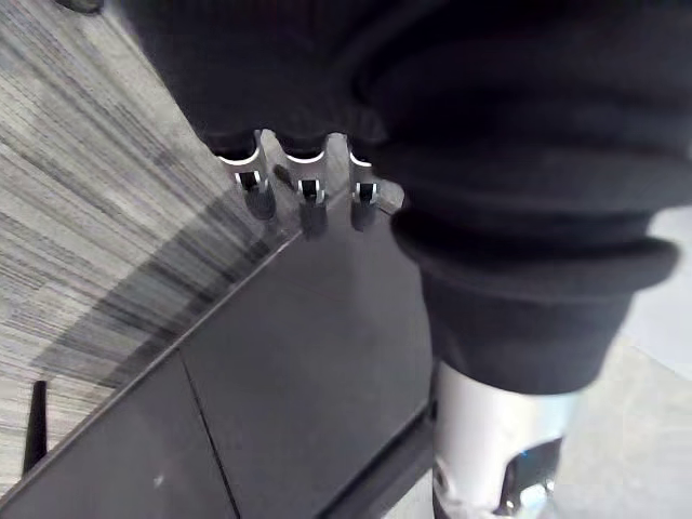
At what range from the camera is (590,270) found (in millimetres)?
55

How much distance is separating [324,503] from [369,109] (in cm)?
34.5

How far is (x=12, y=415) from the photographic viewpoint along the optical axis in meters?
0.68

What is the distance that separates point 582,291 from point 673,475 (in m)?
0.29

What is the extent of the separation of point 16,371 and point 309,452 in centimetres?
68.3

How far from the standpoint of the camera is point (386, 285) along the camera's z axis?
0.39 m

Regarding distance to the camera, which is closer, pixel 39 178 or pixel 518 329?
pixel 518 329

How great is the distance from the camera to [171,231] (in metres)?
0.65

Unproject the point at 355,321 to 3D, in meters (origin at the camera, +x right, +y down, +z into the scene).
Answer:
(0.001, 0.060, 0.385)

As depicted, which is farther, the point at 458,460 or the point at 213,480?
the point at 213,480

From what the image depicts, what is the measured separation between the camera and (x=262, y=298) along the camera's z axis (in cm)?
45.8

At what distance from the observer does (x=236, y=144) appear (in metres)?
0.11

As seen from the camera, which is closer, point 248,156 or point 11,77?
point 248,156

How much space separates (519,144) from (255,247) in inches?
30.81

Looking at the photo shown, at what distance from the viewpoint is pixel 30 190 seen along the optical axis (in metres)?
0.49

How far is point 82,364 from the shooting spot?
2.321ft

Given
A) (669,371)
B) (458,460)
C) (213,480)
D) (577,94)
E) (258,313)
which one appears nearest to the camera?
(577,94)

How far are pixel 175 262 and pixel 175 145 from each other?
0.25 meters

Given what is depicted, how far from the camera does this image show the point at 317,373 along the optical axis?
37.1 centimetres

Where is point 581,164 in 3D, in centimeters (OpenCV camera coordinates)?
(3.5, -1.6, 5.0)

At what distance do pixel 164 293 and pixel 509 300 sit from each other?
79.6cm

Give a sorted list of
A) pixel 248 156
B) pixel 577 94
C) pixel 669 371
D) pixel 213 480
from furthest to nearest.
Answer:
pixel 213 480, pixel 669 371, pixel 248 156, pixel 577 94

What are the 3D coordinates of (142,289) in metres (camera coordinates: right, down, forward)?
(-0.443, 0.038, 0.685)
